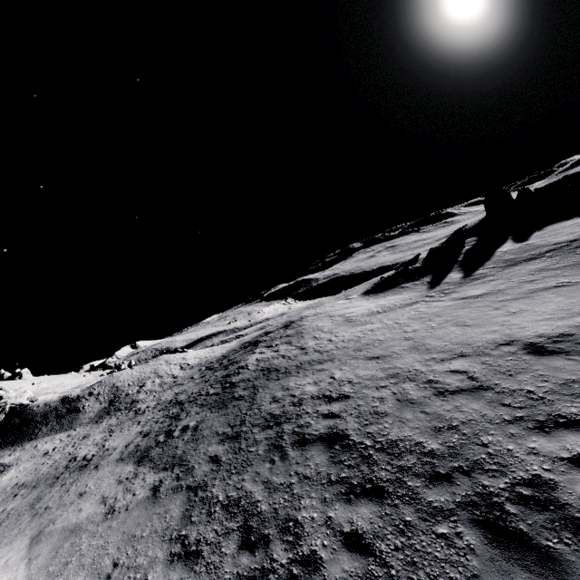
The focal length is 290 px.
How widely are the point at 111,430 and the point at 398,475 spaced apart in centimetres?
2018

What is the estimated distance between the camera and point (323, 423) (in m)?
8.94

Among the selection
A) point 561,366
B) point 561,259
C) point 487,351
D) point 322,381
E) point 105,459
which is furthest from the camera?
point 561,259

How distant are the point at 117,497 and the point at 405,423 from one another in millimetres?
9665

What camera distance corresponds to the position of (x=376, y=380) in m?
10.4

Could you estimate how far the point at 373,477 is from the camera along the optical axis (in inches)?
248

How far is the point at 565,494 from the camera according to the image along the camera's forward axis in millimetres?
4527

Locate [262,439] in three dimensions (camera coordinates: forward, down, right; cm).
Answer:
(949, 488, -90)

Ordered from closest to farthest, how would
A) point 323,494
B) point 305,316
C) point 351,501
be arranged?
point 351,501
point 323,494
point 305,316

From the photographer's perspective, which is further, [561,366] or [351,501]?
[561,366]

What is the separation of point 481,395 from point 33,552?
13.5 m

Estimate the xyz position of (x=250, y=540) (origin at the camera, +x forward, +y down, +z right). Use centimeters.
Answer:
(604, 521, -82)

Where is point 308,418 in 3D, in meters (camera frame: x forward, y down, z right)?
(9.60, 4.25, 0.62)

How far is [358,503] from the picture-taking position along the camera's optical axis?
5.84m

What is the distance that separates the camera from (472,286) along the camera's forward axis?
18.2 meters

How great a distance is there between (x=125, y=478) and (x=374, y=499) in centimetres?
978

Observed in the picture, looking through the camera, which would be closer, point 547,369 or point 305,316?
point 547,369

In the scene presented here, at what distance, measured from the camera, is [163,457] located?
37.1 ft

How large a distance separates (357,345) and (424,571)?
10.5 m

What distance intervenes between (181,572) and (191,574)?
0.29 meters

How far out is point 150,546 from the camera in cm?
695

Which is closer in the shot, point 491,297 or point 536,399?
point 536,399

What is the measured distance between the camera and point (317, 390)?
37.6ft
